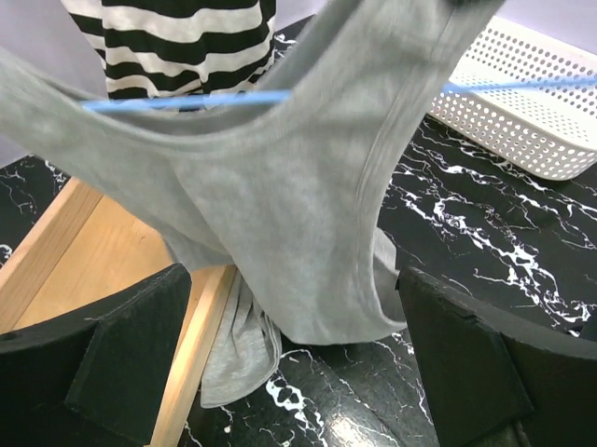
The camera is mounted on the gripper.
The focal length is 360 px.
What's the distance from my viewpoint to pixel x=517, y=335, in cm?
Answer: 7.7cm.
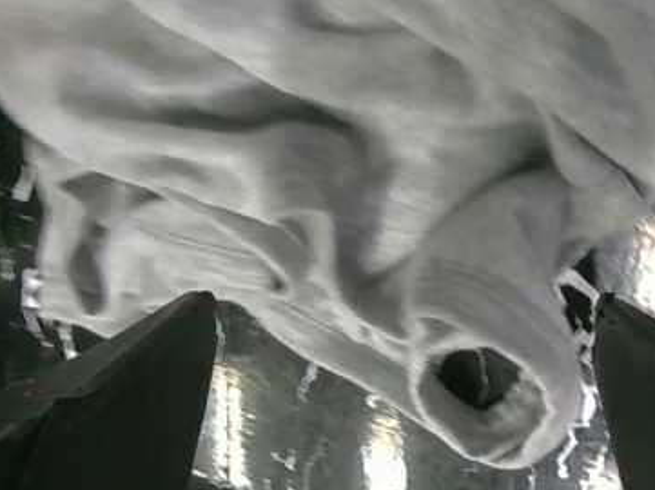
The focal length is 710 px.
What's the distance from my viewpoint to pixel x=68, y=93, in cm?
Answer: 19.3cm.
